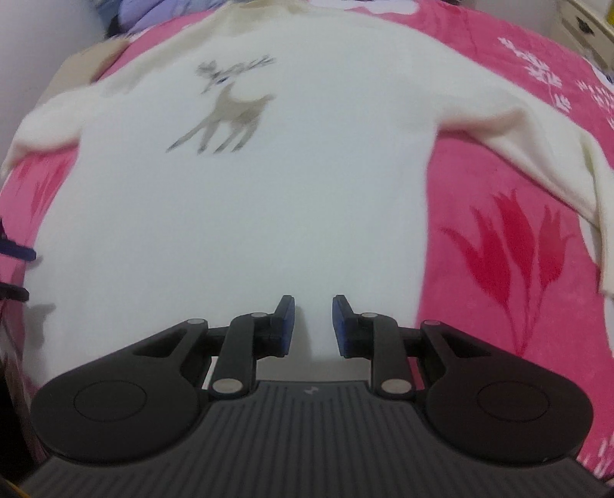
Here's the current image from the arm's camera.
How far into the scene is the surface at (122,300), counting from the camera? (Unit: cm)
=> I'd estimate 16.4 centimetres.
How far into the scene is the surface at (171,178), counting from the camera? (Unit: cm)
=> I'd estimate 20.4 centimetres.
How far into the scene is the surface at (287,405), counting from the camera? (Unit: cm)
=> I'd estimate 5.1 centimetres.
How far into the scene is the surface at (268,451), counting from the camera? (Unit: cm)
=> I'd estimate 3.9 centimetres.
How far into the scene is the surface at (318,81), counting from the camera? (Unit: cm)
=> I'd estimate 23.7 centimetres.
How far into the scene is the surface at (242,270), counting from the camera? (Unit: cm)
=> I'd estimate 16.5 centimetres.
